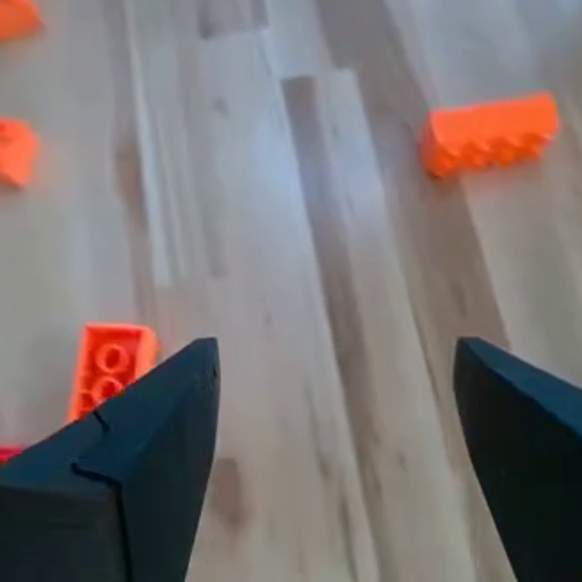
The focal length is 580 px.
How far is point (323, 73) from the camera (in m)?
0.34
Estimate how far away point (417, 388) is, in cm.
28.6
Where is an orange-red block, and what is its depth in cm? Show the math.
Pixel: (497, 134)
Edges: (421, 146), (558, 124)
Apparent span = sqrt((558 - 421)^2 + (146 - 124)^2) = 139 px
Real span ≈ 7.1 cm
Depth = focal length * real span / apparent span = 580 * 7.1 / 139 = 29.6 cm
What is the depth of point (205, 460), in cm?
9.3
